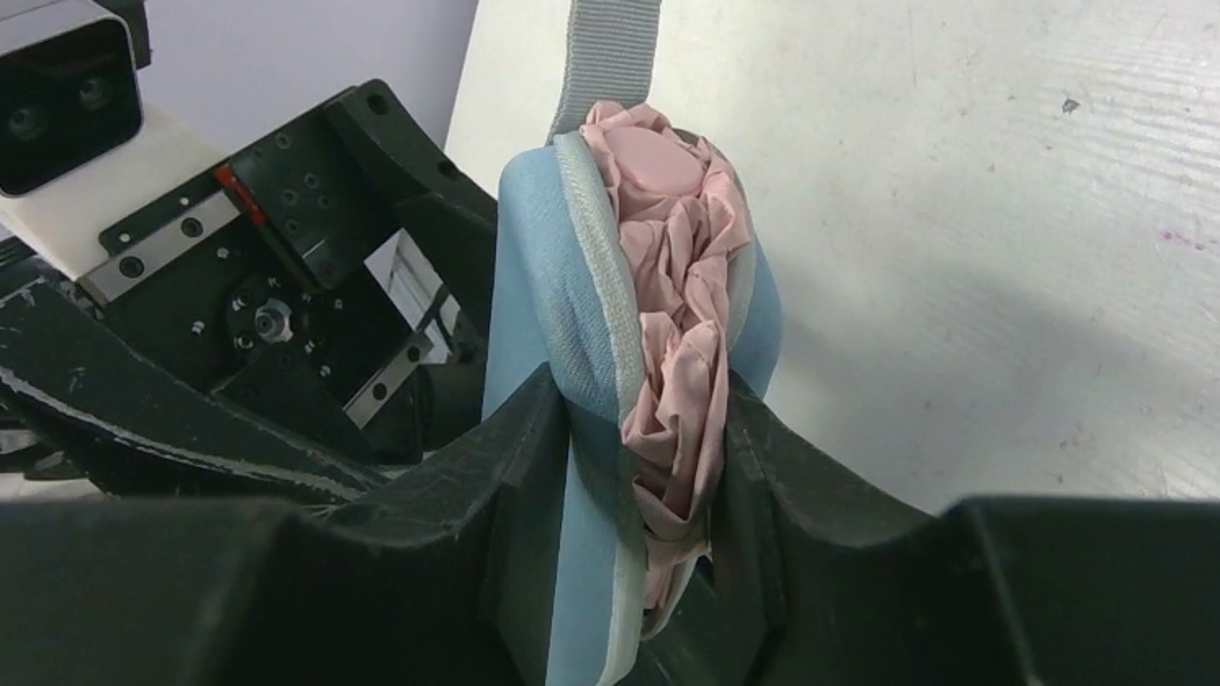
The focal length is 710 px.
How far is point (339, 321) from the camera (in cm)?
24.3
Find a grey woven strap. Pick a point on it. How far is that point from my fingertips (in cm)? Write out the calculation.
Where the fingertips would meet: at (636, 379), depth ≈ 14.9 cm
Grey woven strap: at (601, 46), depth ≈ 15.8 cm
Forward = object depth − fingertip depth = 15.8 − 14.9 = 0.9 cm
Right of the fingertips ≈ -0.8 cm
Down from the fingertips ≈ -7.3 cm
Distance = √(forward² + right² + down²) = √(0.9² + (-0.8)² + (-7.3)²) = 7.4 cm
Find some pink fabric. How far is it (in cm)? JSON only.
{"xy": [668, 179], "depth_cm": 13.1}
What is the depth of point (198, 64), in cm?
57.6
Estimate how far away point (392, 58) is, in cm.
65.3
